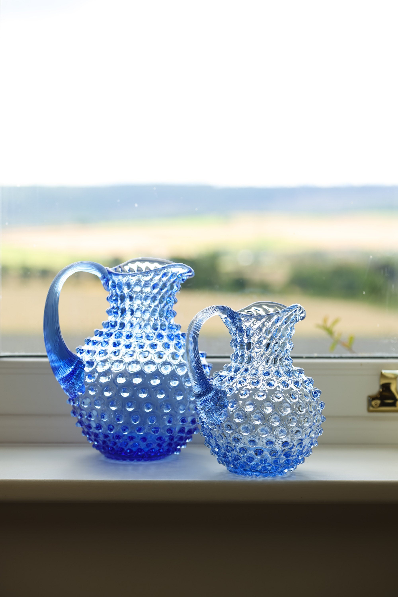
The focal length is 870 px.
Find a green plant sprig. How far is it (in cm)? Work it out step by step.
Location: (336, 335)
Endpoints: (323, 320), (354, 353)
Size in pixels = sqrt((354 - 323)^2 + (353 - 320)^2) = 45 px
Real size ≈ 6.1 cm
Distance = focal length * real size / size in pixels = 870 * 6.1 / 45 = 117.9 cm
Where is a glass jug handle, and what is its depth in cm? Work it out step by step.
Location: (52, 330)
Endpoints: (62, 387), (75, 263)
Size in pixels = sqrt((75 - 62)^2 + (387 - 263)^2) = 125 px
Real size ≈ 13.9 cm
Distance = focal length * real size / size in pixels = 870 * 13.9 / 125 = 96.7 cm
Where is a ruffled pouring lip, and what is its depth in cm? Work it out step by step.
Location: (148, 266)
Endpoints: (106, 268), (191, 267)
Size in pixels = sqrt((191 - 106)^2 + (268 - 267)^2) = 85 px
Real size ≈ 9.9 cm
Distance = focal length * real size / size in pixels = 870 * 9.9 / 85 = 101.3 cm
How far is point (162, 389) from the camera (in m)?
0.931
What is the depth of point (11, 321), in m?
1.167
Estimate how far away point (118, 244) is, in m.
1.188
